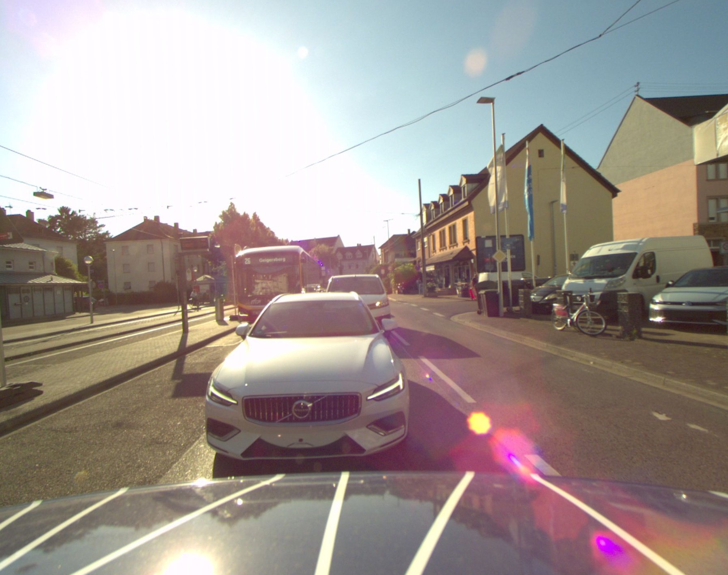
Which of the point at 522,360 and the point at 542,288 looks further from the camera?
the point at 542,288

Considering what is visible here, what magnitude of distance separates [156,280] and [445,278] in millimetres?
46528

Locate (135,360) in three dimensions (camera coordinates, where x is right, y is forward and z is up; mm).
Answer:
(-5303, 8244, -1701)

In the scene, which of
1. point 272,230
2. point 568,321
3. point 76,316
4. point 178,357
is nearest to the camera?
point 178,357

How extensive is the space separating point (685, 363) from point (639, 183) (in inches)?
1463

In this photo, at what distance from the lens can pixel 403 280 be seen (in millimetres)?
43070

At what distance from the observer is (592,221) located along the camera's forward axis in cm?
3010

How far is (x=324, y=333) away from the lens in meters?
6.15

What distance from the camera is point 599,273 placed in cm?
1288

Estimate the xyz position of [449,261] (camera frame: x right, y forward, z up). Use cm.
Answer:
(793, 3518, 242)

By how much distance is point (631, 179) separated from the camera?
36870mm

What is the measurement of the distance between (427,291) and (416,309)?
1167 cm

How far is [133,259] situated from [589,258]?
2476 inches

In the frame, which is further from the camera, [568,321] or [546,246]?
[546,246]

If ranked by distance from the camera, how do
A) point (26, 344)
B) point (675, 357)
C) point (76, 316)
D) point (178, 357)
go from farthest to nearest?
point (76, 316) > point (26, 344) > point (178, 357) > point (675, 357)

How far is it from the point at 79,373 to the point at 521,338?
10.3 m

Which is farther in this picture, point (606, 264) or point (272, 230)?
point (272, 230)

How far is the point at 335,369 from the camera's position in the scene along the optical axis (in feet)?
11.1

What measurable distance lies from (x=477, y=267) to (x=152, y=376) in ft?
84.5

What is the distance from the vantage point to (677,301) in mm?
9100

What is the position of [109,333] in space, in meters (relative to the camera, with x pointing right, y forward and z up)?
(-10.75, 14.91, -1.92)

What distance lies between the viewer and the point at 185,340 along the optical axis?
11.4m

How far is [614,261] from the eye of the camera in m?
12.5
